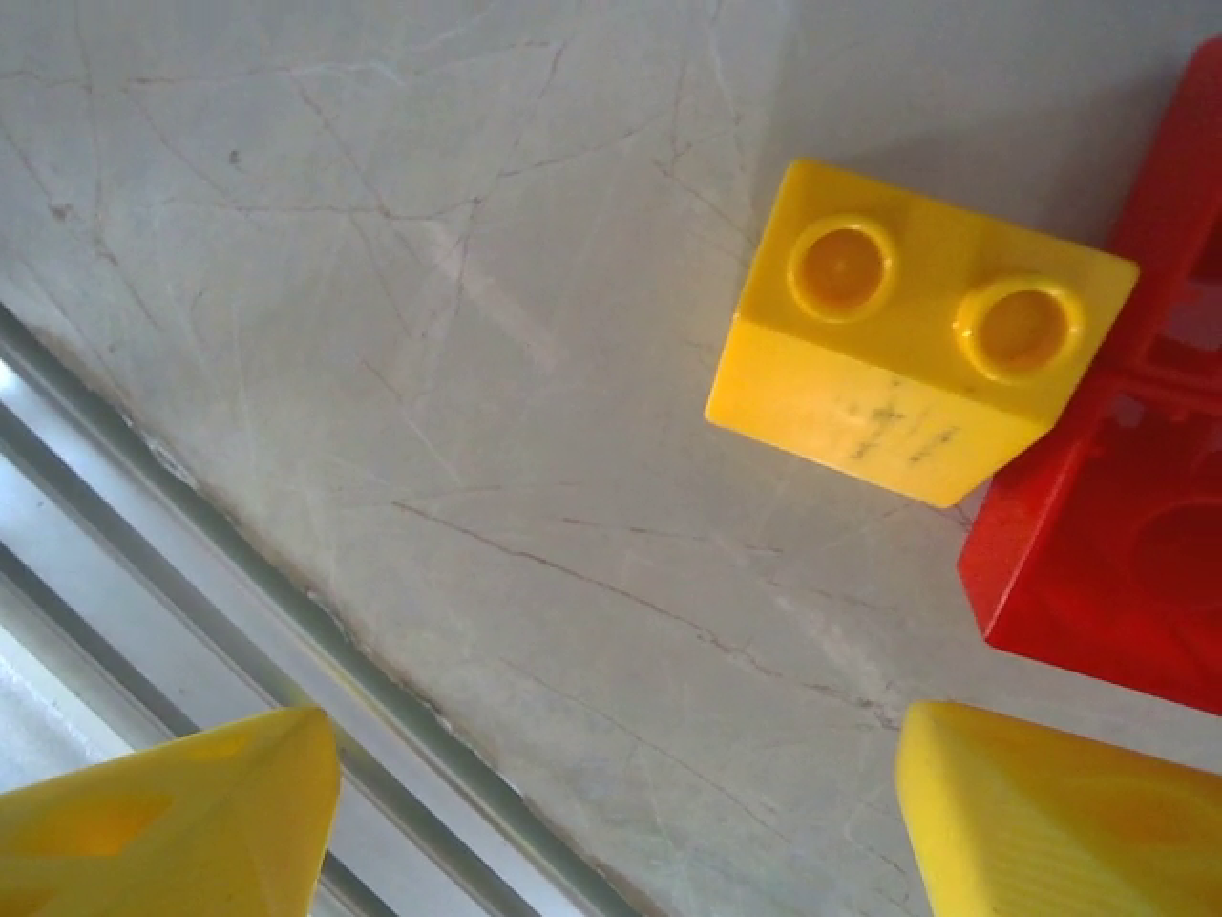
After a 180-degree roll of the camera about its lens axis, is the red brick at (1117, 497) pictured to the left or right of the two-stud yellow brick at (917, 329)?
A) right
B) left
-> B) left
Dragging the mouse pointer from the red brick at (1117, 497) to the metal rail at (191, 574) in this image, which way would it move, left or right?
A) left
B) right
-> A) left
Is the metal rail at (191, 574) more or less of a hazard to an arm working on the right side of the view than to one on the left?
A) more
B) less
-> B) less
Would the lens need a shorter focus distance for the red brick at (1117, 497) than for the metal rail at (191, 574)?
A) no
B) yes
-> B) yes
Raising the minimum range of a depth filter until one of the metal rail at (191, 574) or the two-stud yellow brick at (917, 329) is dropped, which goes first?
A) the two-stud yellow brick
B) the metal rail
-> A) the two-stud yellow brick
